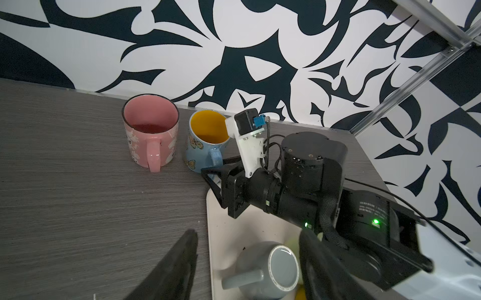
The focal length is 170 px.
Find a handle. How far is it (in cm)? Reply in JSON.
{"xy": [248, 277], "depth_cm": 24.3}
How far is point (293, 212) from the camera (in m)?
0.207
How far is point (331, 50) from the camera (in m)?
0.493
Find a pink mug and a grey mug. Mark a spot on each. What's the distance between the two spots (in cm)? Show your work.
Pink mug: at (149, 111), depth ≈ 32.2 cm
Grey mug: at (266, 277), depth ≈ 23.2 cm
Difference in the image plane ≈ 31.4 cm
Depth difference = 32.2 - 23.2 = 9.0 cm
Total distance = sqrt(difference in the image plane^2 + depth difference^2) = sqrt(31.4^2 + 9.0^2) = 32.7 cm
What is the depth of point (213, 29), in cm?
38.0
